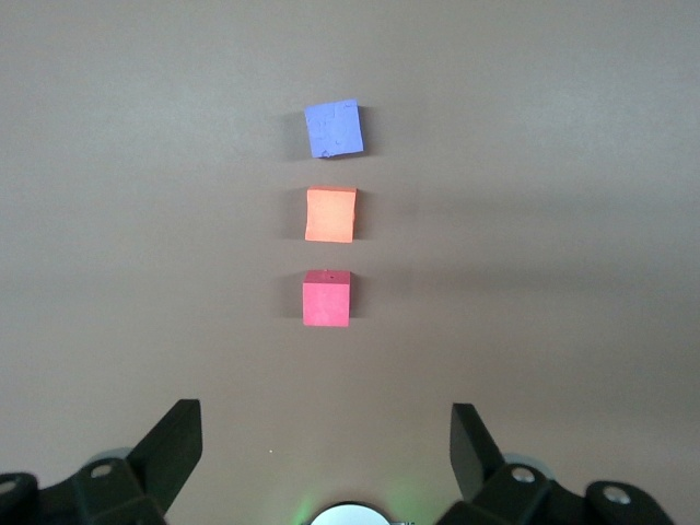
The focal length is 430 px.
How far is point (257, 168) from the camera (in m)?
0.564
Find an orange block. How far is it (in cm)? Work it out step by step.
Location: (331, 202)
Opposite edges: (329, 240), (332, 187)
Apparent span = √((332 − 329)² + (240 − 187)²) = 53 px
True span ≈ 6.6 cm
Depth = focal length × true span / apparent span = 430 × 6.6 / 53 = 53.5 cm
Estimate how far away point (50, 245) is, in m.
0.592
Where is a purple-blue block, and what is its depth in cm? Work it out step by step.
Location: (334, 120)
Opposite edges: (330, 103), (338, 154)
Apparent span = √((338 − 330)² + (154 − 103)²) = 52 px
True span ≈ 5.8 cm
Depth = focal length × true span / apparent span = 430 × 5.8 / 52 = 48.0 cm
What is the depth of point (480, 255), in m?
0.593
